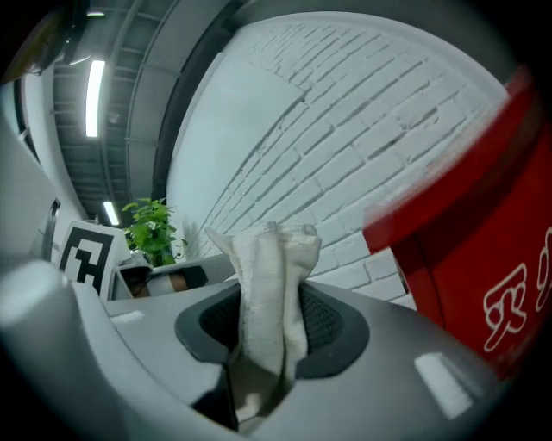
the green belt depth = not in the image
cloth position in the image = x=269, y=267
